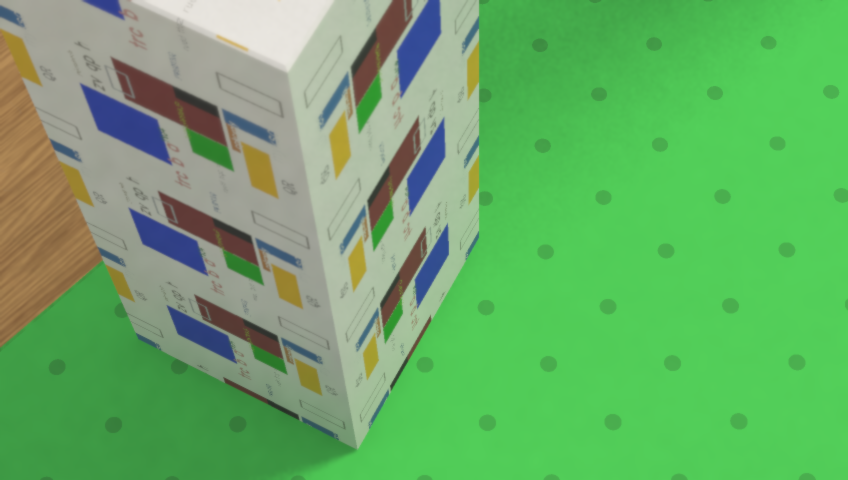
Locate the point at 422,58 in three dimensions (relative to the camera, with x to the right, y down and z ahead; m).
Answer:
(0.000, -0.040, 0.406)

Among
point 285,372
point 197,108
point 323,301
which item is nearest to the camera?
point 197,108

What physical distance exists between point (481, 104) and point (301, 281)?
161 millimetres

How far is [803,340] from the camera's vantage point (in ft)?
1.740

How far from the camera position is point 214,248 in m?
0.432

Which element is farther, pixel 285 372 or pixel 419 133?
pixel 285 372

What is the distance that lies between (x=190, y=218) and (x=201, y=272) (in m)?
0.033

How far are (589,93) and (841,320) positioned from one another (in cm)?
10.4

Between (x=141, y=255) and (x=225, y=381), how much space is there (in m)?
0.074

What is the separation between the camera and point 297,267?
415 mm

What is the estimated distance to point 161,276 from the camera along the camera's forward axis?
47.2 cm

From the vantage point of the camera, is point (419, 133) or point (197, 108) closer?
point (197, 108)

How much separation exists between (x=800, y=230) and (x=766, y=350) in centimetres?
4.0

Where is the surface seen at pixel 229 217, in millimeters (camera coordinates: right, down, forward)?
(-43, -5, 409)

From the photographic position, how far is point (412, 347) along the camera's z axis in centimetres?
52.7

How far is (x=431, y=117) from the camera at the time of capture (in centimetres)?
43.5

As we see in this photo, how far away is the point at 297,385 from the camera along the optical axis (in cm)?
49.5

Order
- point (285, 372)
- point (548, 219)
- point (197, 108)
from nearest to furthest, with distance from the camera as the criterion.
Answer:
point (197, 108) → point (285, 372) → point (548, 219)

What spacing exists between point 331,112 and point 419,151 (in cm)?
7.8

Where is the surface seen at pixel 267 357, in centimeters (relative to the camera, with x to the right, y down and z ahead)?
(-4.1, 3.1, 48.6)

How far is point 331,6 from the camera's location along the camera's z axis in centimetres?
33.6

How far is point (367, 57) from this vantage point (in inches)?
14.53

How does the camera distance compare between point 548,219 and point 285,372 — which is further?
point 548,219
